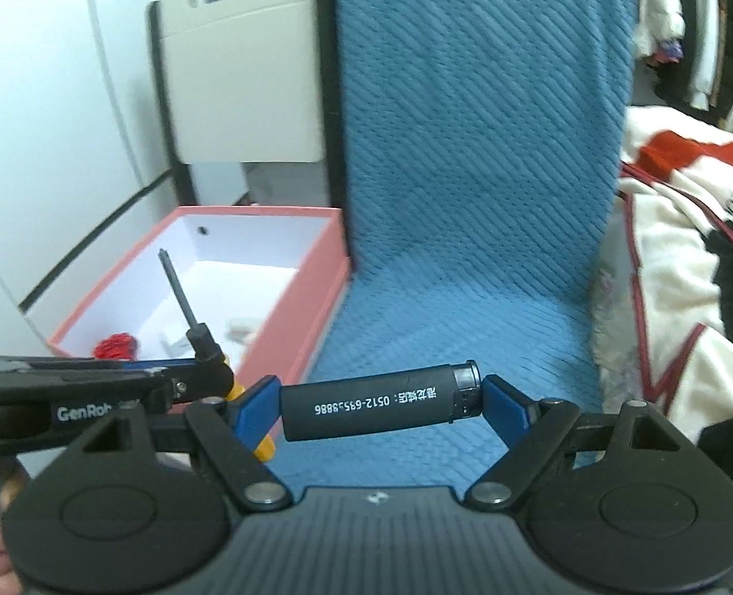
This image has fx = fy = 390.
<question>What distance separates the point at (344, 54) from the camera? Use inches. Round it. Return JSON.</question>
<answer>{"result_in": 16}</answer>
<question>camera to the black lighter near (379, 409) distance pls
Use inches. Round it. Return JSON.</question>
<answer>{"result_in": 5}</answer>
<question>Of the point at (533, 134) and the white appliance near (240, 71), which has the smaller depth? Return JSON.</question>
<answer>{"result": "point at (533, 134)"}</answer>
